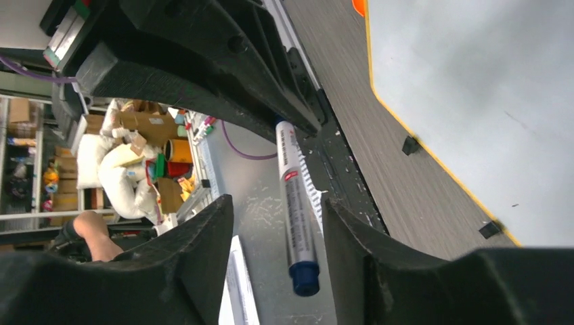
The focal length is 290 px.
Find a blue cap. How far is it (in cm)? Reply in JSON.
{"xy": [304, 270], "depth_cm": 9.2}
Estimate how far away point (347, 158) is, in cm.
51.7
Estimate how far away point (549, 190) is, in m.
0.23
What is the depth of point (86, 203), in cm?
346.1
